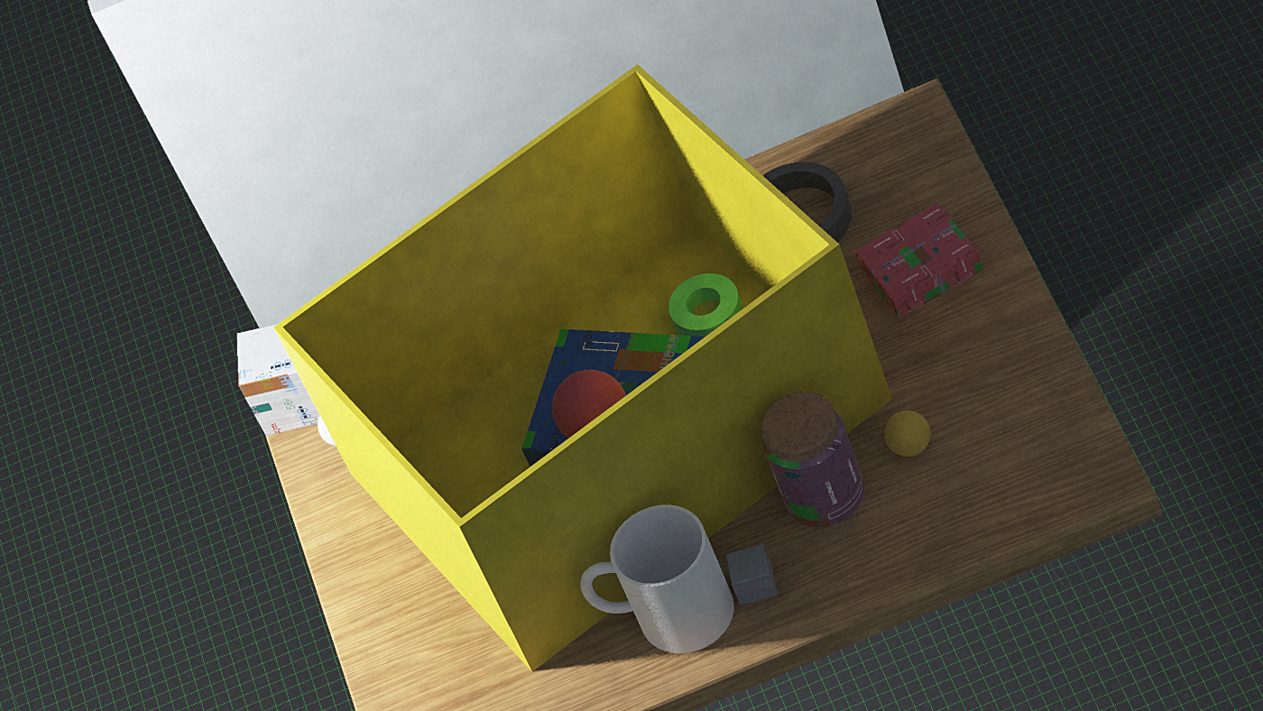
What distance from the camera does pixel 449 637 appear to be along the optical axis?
3457 mm

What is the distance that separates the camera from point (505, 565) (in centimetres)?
330.8

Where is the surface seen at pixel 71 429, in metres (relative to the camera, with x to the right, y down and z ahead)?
(-0.699, 0.093, 4.959)

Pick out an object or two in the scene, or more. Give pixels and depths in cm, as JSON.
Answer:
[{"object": "cube", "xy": [751, 575], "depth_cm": 337.3}, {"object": "mug", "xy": [667, 579], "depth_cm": 343.0}]

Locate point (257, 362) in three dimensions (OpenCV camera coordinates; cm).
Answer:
(-33.9, 0.6, 360.2)

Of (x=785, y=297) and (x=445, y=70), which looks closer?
(x=785, y=297)

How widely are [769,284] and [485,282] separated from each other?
25.7 cm

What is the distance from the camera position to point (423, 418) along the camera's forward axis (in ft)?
11.821

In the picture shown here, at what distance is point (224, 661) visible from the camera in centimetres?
467.6

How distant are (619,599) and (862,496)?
0.228 m

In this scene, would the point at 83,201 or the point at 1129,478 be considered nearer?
the point at 1129,478

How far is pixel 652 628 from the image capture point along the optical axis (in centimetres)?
336.5

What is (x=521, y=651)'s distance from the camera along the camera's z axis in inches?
133.44

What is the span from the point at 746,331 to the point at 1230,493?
4.224 ft

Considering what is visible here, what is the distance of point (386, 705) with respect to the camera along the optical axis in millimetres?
3430

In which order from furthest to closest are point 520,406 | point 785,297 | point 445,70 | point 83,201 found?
point 83,201 > point 445,70 > point 520,406 > point 785,297

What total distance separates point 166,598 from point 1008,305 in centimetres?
155.9

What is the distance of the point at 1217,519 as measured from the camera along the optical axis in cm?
444.0
